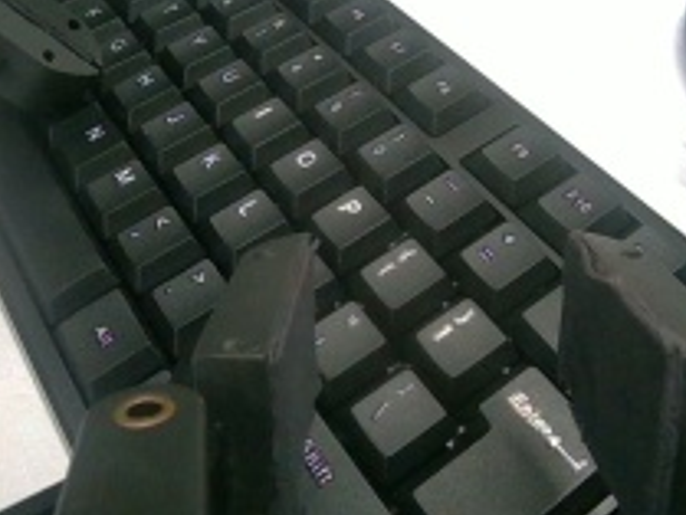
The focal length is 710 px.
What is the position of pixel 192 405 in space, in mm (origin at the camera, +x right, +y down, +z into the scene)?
(-15, 15, 72)

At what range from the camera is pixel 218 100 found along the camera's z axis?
0.603 feet

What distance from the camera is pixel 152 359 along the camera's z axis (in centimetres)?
14.5

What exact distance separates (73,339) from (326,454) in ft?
0.197

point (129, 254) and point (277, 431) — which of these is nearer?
point (277, 431)

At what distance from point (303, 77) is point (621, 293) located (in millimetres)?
122

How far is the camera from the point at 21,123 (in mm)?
192

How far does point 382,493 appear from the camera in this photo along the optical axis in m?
0.128

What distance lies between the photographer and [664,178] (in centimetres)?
18.4

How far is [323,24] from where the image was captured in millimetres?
199

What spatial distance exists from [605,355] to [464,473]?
46mm

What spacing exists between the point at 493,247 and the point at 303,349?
0.235 ft

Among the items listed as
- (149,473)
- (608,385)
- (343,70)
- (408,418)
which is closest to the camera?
(149,473)

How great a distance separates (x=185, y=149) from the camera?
0.178 m

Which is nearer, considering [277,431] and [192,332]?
[277,431]

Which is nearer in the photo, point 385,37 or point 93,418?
point 93,418

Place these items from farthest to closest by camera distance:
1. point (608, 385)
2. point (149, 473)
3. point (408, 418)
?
point (408, 418) → point (608, 385) → point (149, 473)

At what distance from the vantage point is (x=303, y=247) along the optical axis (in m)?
0.098

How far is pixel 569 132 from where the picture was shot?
19.6 cm

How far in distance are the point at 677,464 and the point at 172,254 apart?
114mm

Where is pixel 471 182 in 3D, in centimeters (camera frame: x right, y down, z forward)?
(3.0, -1.7, 16.3)

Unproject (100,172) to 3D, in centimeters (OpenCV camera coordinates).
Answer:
(-5.9, -2.1, 17.6)

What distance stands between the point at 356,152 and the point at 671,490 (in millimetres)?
112
